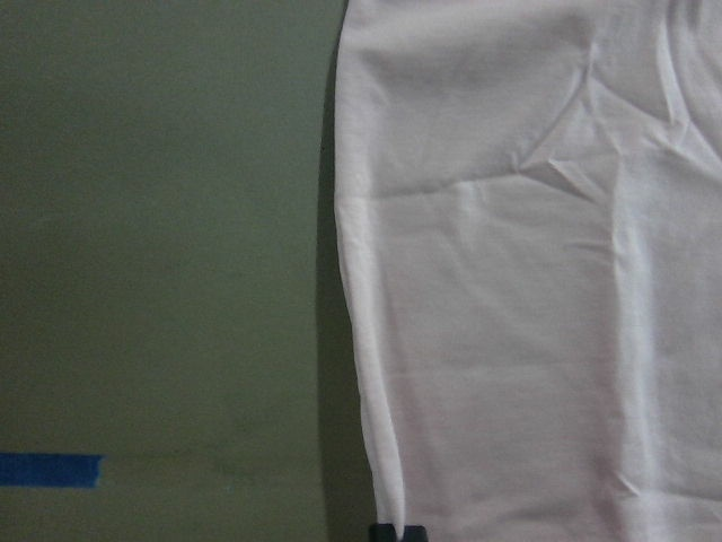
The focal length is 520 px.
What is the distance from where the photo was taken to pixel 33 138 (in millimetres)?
173

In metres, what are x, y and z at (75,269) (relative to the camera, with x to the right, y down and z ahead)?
(-0.094, -0.002, 0.171)

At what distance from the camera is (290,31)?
18.4cm

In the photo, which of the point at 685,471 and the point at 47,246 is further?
the point at 685,471

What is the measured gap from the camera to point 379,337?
184 millimetres

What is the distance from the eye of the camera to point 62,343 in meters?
0.17

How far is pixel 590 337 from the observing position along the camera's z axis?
0.629 feet

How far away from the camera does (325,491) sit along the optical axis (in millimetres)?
175

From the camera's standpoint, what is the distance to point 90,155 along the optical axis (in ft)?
0.57

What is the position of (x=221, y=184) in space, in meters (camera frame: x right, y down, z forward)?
(-0.047, -0.030, 0.178)

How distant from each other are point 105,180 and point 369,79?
97 millimetres

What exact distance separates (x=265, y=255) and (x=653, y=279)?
0.14 m

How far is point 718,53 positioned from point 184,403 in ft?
0.76

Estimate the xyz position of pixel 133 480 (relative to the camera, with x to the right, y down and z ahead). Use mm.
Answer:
(-74, 67, 169)

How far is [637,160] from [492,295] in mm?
76

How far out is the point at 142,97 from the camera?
0.582ft

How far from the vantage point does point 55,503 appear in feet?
0.55

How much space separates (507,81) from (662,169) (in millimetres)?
68

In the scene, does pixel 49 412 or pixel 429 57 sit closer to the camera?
pixel 49 412

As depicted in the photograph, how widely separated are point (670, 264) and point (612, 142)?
0.05 meters
